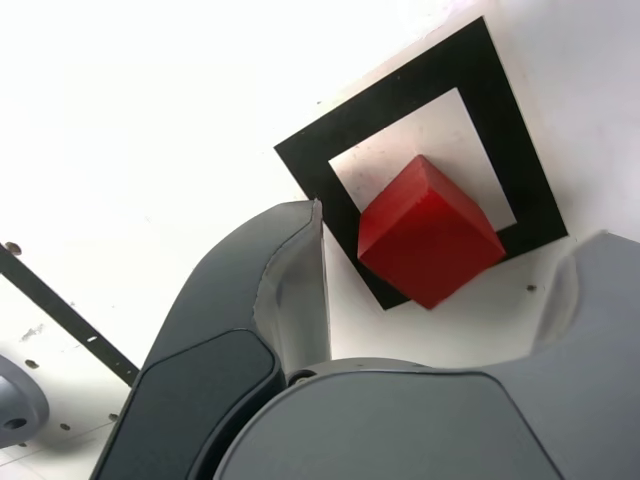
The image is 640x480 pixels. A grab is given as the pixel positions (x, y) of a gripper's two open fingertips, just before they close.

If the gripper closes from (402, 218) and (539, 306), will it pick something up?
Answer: No

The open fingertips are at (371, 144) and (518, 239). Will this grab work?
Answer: Yes

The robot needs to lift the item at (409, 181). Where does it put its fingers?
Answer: [[353, 158], [477, 279]]

